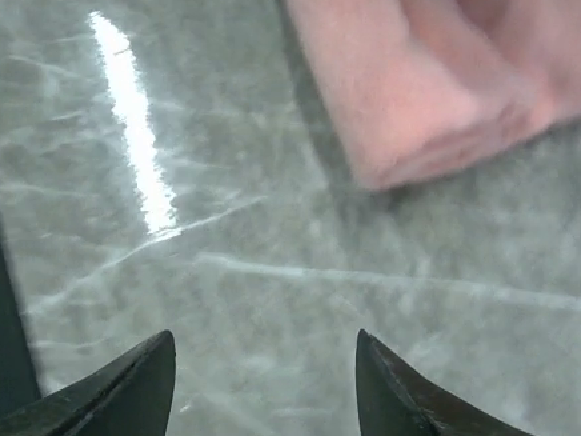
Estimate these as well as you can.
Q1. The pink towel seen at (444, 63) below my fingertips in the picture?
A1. No.

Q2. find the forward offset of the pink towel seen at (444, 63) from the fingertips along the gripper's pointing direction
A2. Approximately 0.138 meters.

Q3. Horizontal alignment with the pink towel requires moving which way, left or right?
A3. Confirmed: right.

